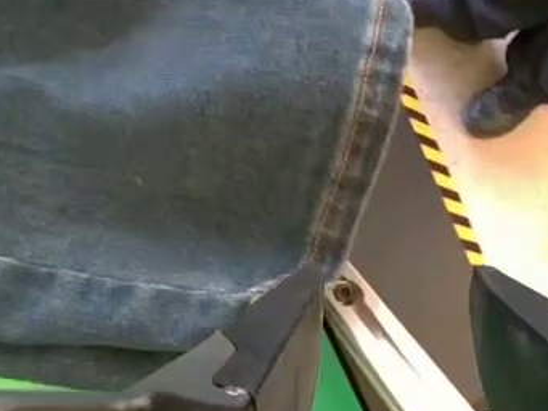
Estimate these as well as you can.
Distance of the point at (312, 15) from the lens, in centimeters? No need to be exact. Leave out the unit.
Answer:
19
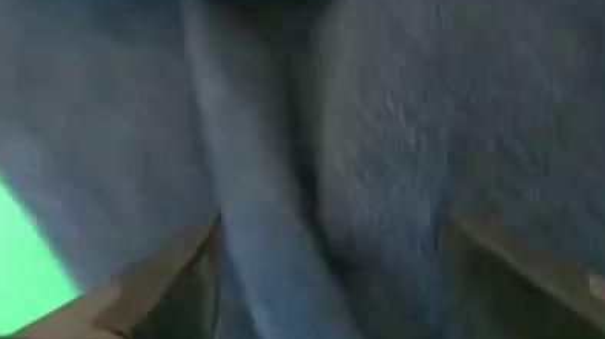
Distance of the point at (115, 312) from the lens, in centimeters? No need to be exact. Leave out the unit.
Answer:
6
